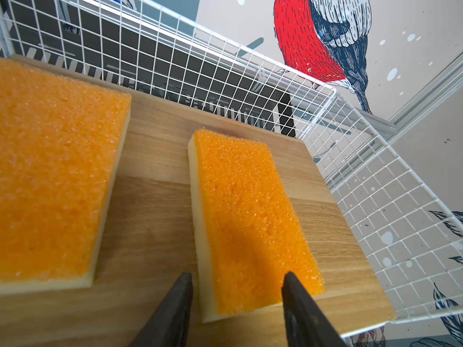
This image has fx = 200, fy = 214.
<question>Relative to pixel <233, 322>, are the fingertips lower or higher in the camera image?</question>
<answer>higher</answer>
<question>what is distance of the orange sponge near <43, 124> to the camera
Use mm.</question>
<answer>~100 millimeters</answer>
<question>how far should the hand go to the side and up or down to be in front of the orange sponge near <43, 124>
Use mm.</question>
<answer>left by 98 millimeters, then up by 62 millimeters</answer>
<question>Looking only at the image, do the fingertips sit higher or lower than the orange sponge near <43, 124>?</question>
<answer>lower</answer>
